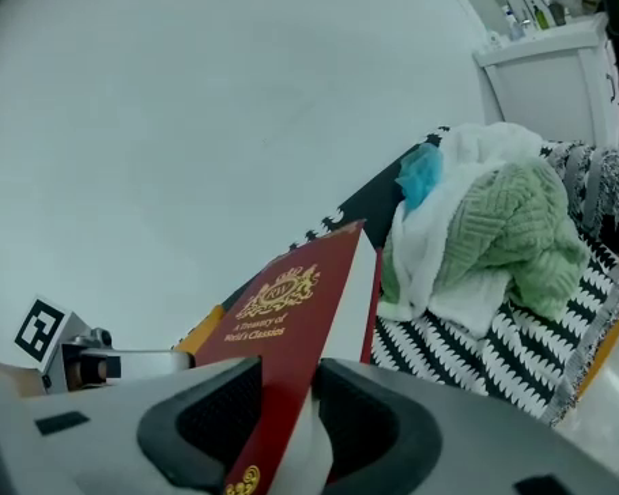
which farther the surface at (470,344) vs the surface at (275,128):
surface at (275,128)
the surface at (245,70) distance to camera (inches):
17.6
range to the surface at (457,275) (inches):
14.4
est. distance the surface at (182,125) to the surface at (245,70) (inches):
9.1
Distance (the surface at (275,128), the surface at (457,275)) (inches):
22.3
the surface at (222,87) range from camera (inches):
17.8
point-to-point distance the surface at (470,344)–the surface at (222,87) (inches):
33.6
